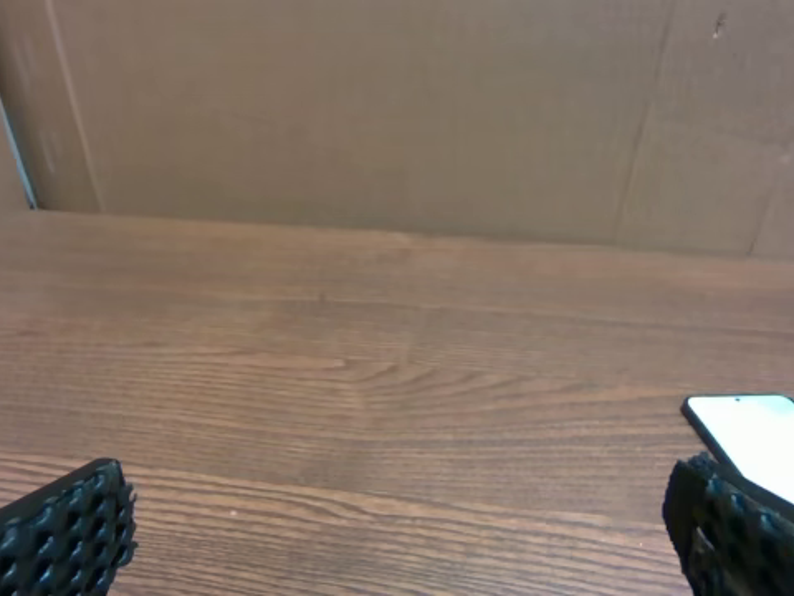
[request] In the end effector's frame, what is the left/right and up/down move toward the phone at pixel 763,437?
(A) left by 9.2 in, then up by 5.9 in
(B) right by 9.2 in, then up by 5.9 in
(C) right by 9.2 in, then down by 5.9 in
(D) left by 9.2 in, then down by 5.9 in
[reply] C
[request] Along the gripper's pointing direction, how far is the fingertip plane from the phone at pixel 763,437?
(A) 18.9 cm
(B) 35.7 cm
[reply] A
